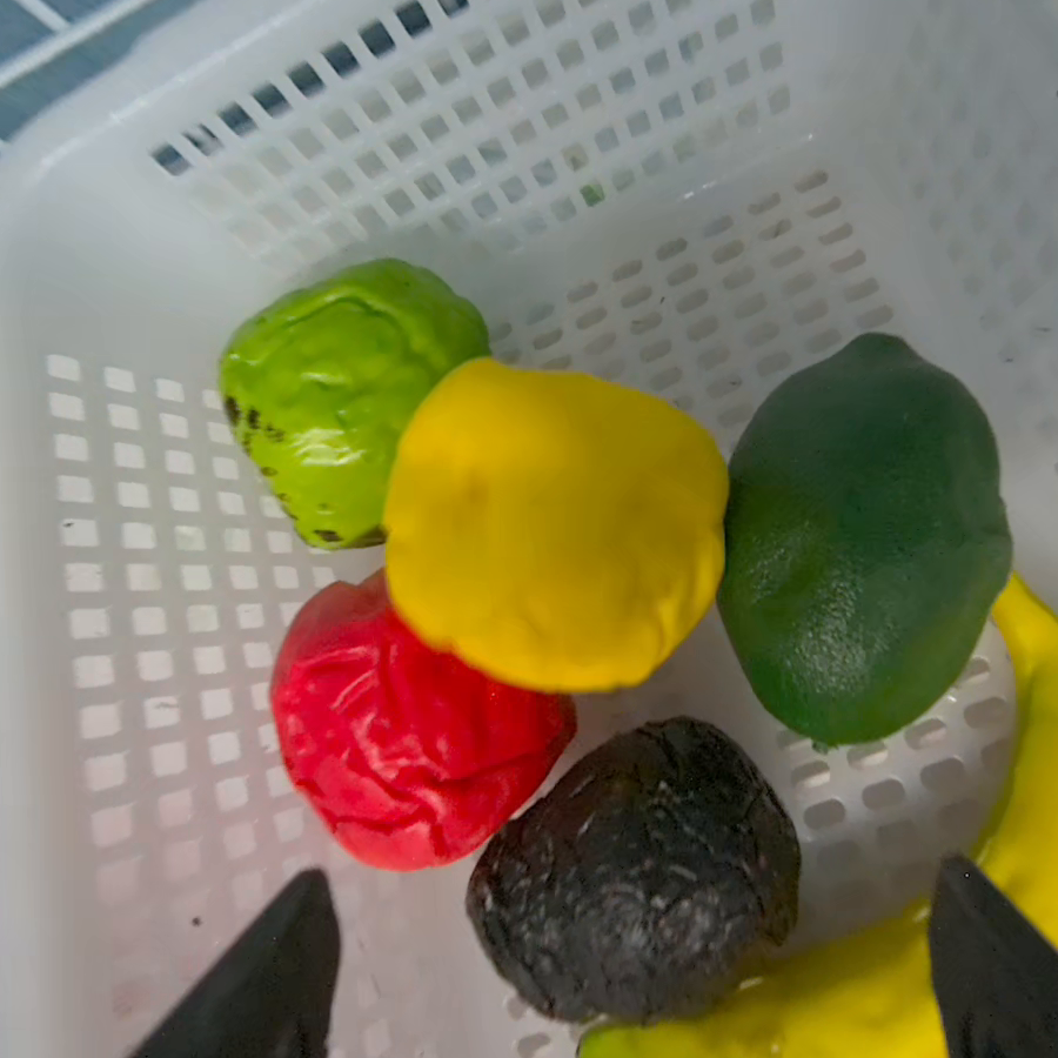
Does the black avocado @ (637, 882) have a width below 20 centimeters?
yes

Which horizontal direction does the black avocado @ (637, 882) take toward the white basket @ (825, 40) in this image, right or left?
right

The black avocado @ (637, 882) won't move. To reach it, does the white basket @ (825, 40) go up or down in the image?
down

